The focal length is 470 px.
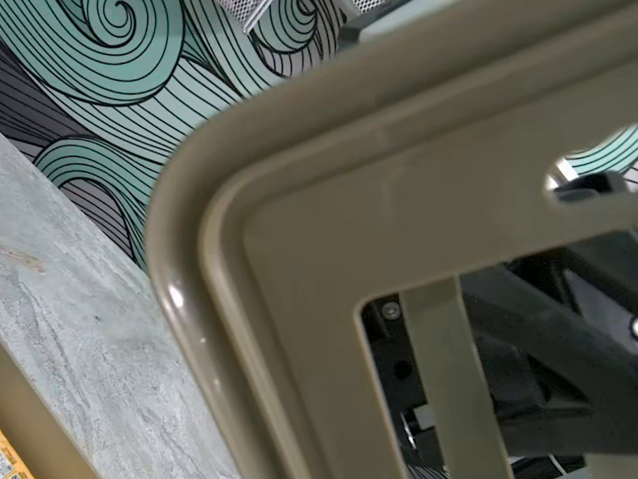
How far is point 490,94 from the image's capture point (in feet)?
0.274

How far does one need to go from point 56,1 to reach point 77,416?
1.513 feet

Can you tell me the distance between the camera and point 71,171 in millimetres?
599

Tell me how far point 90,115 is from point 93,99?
0.018 metres

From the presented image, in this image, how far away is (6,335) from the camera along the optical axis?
33.8cm

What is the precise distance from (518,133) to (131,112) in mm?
583

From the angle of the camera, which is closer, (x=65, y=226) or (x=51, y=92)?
(x=65, y=226)

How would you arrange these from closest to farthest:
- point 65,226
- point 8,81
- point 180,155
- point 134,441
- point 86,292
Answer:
1. point 180,155
2. point 134,441
3. point 86,292
4. point 65,226
5. point 8,81

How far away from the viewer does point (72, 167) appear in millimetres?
598

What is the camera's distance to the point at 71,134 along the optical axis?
0.585 meters

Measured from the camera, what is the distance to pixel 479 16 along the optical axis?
0.266 feet

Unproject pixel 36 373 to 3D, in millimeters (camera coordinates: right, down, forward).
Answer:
(-232, 102, 341)

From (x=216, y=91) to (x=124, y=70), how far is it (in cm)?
11.7

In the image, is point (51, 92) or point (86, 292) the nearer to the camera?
point (86, 292)

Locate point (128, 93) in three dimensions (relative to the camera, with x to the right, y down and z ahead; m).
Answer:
(-0.239, -0.172, 0.578)

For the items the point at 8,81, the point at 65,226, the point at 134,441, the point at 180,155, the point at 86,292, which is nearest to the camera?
the point at 180,155

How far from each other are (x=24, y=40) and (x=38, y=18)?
0.105 feet

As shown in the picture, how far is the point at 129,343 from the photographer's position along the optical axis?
1.517ft

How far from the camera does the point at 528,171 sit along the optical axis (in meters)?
0.089

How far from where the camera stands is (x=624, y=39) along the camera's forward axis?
0.085 metres

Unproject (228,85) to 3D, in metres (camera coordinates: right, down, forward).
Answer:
(-0.113, -0.172, 0.587)

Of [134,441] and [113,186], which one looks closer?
[134,441]

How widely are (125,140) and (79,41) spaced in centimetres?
11.9
